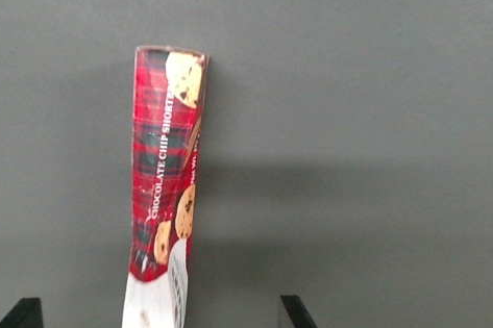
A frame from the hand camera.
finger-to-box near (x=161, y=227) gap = 9cm
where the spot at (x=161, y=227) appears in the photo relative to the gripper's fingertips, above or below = above
